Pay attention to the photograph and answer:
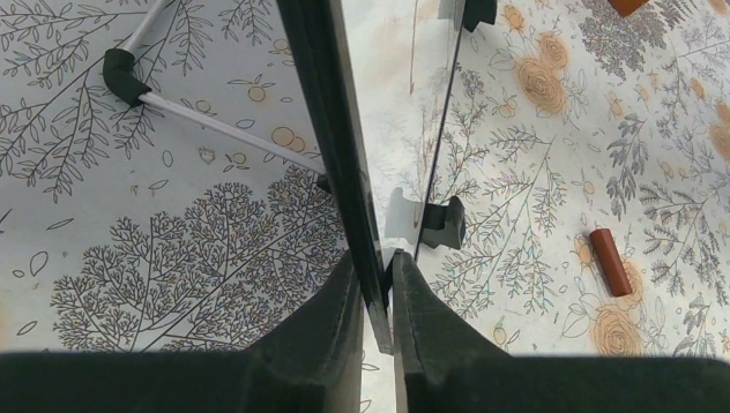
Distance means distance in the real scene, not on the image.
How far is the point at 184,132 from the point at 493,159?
0.172m

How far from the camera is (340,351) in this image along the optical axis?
0.254 feet

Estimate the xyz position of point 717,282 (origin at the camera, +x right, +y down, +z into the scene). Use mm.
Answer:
(258, 55, 350)

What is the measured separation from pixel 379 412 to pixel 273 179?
11.1 centimetres

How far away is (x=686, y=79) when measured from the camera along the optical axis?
43.7 centimetres

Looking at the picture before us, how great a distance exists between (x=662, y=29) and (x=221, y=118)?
0.430 m

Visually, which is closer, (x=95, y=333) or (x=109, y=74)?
(x=95, y=333)

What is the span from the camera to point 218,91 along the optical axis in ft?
0.750

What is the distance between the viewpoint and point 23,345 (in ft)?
0.548

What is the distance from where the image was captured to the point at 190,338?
7.44 inches

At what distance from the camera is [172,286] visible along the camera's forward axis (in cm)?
19.2

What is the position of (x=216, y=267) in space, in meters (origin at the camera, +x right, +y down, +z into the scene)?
(-0.059, 0.024, 0.202)

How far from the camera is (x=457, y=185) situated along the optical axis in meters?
0.272

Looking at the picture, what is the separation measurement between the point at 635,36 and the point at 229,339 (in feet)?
1.379

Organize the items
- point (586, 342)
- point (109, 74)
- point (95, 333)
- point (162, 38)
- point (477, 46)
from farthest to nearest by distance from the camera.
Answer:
point (477, 46), point (586, 342), point (162, 38), point (109, 74), point (95, 333)

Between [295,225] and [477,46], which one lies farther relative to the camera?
[477,46]

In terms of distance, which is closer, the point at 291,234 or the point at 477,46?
the point at 291,234

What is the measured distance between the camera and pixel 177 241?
0.199 metres

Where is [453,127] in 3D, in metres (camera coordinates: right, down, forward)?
(0.051, -0.046, 0.286)

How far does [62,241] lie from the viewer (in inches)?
7.16

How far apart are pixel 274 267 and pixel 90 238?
0.069 metres

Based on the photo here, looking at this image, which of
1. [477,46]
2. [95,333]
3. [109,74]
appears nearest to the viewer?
[95,333]

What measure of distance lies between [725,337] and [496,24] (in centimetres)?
27.0
